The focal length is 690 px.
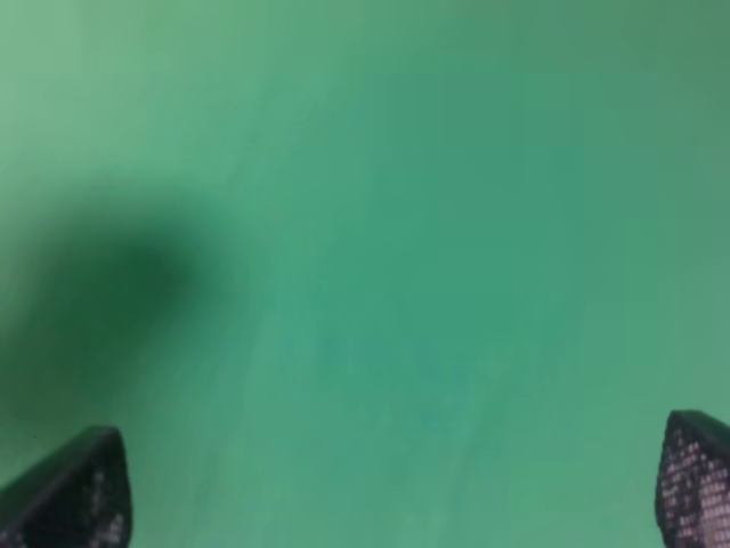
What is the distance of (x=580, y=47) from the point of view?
1.515 feet

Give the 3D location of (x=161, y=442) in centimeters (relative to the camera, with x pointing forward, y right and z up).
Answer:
(39.6, -11.6, -9.5)

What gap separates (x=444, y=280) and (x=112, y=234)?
200mm

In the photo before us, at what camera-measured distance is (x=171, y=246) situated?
16.33 inches

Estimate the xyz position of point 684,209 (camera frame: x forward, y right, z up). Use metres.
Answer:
(0.449, 0.203, 0.042)

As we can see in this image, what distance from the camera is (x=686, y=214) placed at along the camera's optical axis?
1.473 ft

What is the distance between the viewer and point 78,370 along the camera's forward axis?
39.8 centimetres

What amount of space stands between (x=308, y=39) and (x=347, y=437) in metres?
0.249

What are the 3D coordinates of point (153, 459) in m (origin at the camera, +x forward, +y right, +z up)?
(0.394, -0.120, -0.104)

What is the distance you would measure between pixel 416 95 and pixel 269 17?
0.346ft

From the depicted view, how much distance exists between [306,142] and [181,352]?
5.83 inches

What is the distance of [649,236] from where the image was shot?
44.4 cm

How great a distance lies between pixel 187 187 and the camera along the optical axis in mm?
422

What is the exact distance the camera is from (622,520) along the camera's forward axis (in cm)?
41.2

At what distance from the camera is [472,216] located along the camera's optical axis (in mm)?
435

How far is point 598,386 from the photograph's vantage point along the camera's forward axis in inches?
16.70

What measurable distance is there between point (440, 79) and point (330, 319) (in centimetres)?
17.1

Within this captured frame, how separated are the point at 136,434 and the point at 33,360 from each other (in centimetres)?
7.2

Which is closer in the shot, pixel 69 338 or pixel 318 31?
pixel 69 338
